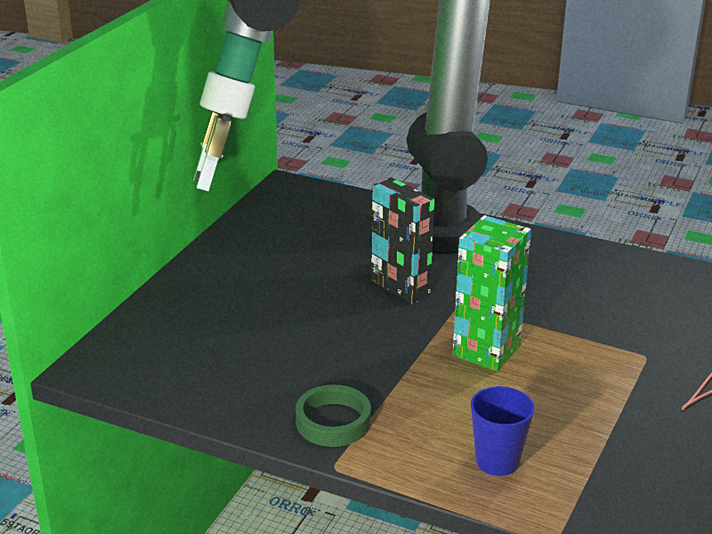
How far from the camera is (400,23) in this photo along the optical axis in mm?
3976

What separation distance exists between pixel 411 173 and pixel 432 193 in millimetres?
1603

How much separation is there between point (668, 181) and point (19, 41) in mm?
2411

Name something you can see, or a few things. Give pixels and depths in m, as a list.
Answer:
- cup (500, 439): 1.357 m

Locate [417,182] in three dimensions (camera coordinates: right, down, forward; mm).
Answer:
(178, -244, 3367)

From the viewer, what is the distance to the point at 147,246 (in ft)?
5.732

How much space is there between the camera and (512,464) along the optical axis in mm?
1389

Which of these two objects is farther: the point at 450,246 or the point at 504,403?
the point at 450,246

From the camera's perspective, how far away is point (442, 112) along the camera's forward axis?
1.748 m

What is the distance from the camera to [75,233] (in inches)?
61.79

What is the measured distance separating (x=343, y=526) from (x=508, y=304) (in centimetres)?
80.3

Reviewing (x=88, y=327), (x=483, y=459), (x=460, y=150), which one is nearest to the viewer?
(x=483, y=459)

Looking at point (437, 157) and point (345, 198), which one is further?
point (345, 198)

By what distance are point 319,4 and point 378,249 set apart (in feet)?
8.053

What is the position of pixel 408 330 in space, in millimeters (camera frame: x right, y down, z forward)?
(74, 90, 1658)

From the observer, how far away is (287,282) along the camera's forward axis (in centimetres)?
176.6

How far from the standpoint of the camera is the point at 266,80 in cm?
198.5

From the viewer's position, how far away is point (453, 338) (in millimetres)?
1641
